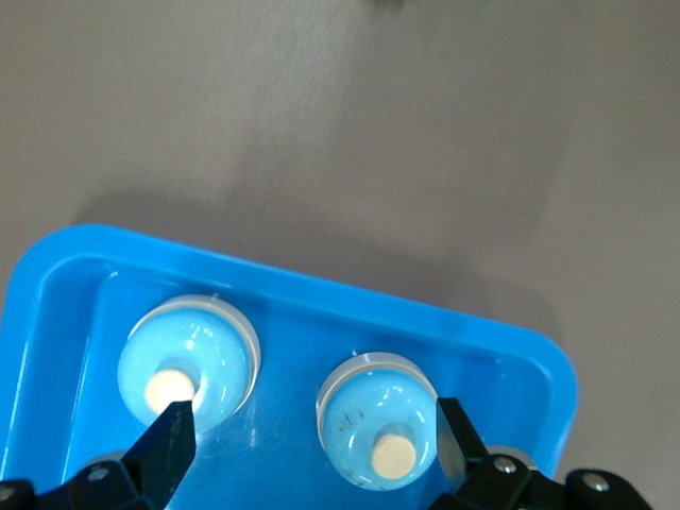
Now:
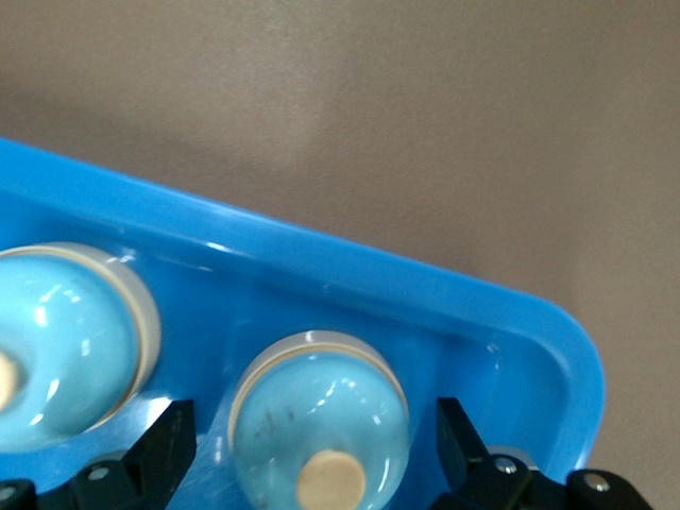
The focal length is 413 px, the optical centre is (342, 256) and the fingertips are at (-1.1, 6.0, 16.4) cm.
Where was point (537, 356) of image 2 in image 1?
[529, 369]
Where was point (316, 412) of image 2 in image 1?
[377, 411]
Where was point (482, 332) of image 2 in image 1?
[492, 352]
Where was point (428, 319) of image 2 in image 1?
[451, 343]
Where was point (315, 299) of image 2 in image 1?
[371, 331]
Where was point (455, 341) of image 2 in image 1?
[472, 356]
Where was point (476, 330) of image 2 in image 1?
[487, 351]
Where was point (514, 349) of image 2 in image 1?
[515, 363]
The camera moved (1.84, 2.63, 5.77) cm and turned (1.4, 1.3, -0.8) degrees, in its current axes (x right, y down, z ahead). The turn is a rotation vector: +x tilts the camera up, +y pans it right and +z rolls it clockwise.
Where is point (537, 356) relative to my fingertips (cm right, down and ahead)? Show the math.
Same point in image 1: (529, 369)
Lens distortion: small
Corrected for the turn = (529, 369) rotated by (-1.4, -1.3, 0.8) degrees = (517, 381)
Parallax in y = 381 - 356 = 25 px
Pixels from centre = 381 - 256 = 125 px
Depth = (focal length × move down - pixels from centre × move ahead) / parallax = (413 × 2.63 - 125 × 5.77) / 25 = (1086.19 - 721.25) / 25 = 364.94 / 25 = 14.6 cm
Right of the camera = (x - centre x) × depth / focal length = (537 - 342) × 14.6 / 413 = 6.9 cm
Down from the camera = (y - centre y) × depth / focal length = (356 - 256) × 14.6 / 413 = 3.5 cm
Offset = (right, down, depth) - fingertips = (6.9, 3.5, 14.6) - (-1.1, 6.0, 16.4) = (8.0, -2.5, -1.8) cm
Between the fingers? no
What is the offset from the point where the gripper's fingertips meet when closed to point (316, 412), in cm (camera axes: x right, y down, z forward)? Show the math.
Same point in image 1: (377, 411)
Lens distortion: small
Corrected for the turn = (377, 411) rotated by (-1.4, -1.3, 0.8) degrees = (366, 423)
Parallax in x = 366 - 316 = 50 px
Pixels from centre = 366 - 342 = 24 px
Depth = (focal length × move right - pixels from centre × move ahead) / parallax = (413 × 1.84 - 24 × 5.77) / 50 = (759.92 - 138.48) / 50 = 621.44 / 50 = 12.4 cm
Right of the camera = (x - centre x) × depth / focal length = (316 - 342) × 12.4 / 413 = -0.8 cm
Down from the camera = (y - centre y) × depth / focal length = (412 - 256) × 12.4 / 413 = 4.7 cm
Offset = (right, down, depth) - fingertips = (-0.8, 4.7, 12.4) - (-1.1, 6.0, 16.4) = (0.3, -1.3, -4.0) cm
Between the fingers? maybe
